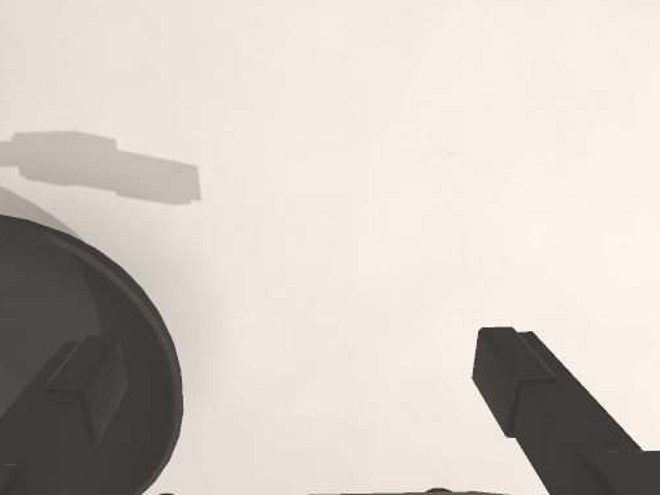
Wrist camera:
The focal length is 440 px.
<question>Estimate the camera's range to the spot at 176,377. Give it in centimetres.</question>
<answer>~18.3 cm</answer>
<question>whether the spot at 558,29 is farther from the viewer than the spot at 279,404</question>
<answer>no</answer>
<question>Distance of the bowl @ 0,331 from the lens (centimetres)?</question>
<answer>~21.8 cm</answer>
